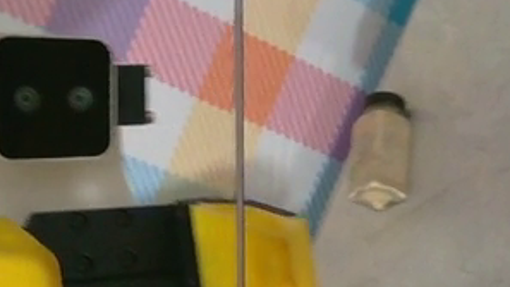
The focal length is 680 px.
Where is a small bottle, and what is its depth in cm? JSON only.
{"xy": [383, 128], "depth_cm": 62.1}
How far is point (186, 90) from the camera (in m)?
0.746
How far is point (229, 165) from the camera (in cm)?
78.2
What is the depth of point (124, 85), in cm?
24.5
